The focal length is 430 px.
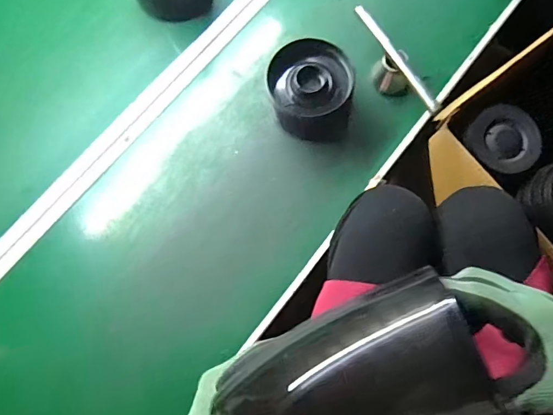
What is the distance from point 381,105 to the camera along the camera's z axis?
661mm

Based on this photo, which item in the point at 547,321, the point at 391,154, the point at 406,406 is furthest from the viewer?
the point at 391,154

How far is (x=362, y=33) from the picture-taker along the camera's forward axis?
0.69 metres

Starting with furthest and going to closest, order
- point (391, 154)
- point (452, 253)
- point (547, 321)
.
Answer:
1. point (391, 154)
2. point (452, 253)
3. point (547, 321)

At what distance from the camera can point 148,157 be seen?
27.26 inches

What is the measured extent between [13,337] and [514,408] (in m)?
0.67

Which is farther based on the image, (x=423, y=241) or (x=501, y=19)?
(x=501, y=19)

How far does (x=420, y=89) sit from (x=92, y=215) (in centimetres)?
52.1

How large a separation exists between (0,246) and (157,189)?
9.06 inches

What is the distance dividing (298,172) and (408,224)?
0.637 feet

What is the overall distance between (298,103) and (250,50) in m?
0.17

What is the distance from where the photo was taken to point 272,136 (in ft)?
2.19

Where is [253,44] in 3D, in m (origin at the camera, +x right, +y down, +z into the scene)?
(-0.036, -0.269, 0.701)

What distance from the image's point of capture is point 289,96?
0.60m

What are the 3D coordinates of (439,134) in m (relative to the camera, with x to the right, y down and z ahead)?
(0.249, -0.112, 0.635)

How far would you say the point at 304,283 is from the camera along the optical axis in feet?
1.99

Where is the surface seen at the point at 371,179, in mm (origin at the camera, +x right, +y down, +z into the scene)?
(143, -43, 636)

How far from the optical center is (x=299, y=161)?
663 millimetres

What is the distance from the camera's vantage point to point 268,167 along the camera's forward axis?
0.67m

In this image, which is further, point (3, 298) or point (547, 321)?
point (3, 298)

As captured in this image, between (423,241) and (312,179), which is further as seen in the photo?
(312,179)

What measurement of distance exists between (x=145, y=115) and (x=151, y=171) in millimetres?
89

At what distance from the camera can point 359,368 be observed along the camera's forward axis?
33.2cm
